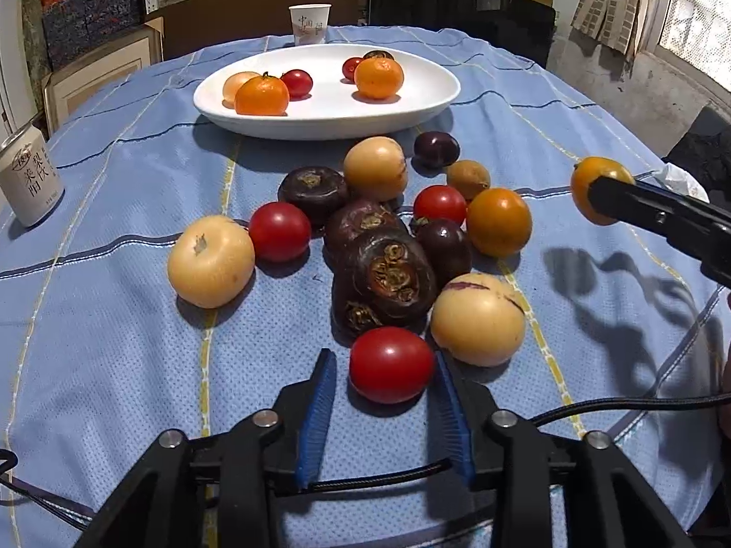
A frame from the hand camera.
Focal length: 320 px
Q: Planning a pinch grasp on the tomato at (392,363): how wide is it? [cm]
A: 3.1 centimeters
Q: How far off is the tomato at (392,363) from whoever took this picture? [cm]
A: 10.8 centimeters
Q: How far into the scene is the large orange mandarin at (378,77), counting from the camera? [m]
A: 0.254 meters
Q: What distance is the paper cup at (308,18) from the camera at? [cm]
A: 39.6 centimeters
